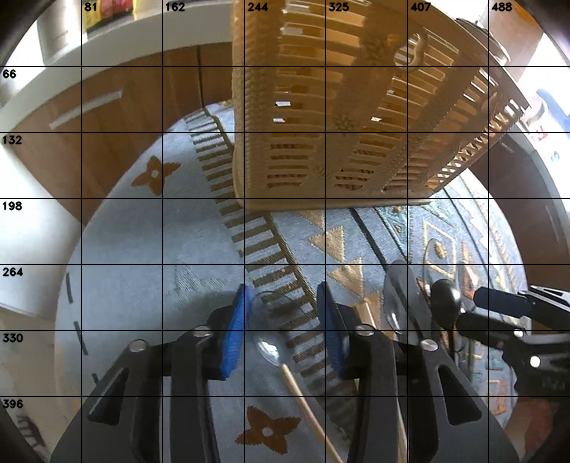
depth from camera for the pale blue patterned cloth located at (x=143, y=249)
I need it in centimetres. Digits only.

10.6

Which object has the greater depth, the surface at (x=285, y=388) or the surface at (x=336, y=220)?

surface at (x=336, y=220)

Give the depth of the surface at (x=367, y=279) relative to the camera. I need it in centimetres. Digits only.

11.5

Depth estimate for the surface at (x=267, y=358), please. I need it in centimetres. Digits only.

9.5

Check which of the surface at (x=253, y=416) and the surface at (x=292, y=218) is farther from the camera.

surface at (x=292, y=218)

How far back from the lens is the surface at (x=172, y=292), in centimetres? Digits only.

10.1

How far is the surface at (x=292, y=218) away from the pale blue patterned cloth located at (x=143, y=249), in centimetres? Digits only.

8.9

